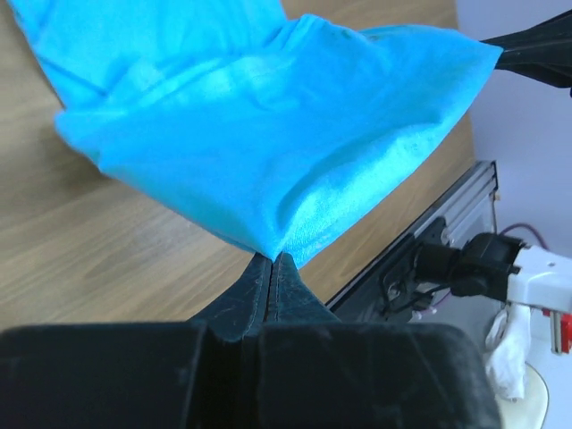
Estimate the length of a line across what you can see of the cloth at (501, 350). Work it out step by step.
Real size ≈ 8.6 cm
Edges: (486, 349), (527, 353)
Apparent size = sqrt((527 - 486)^2 + (353 - 349)^2) = 41 px
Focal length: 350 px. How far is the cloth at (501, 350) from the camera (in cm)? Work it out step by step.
Distance from the camera = focal length * real size / apparent size = 350 * 8.6 / 41 = 73.4 cm
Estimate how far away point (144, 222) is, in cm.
28.6
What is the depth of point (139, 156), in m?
0.230
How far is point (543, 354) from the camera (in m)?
1.273
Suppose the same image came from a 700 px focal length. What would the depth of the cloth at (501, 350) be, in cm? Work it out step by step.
Distance from the camera = focal length * real size / apparent size = 700 * 8.6 / 41 = 146.8 cm
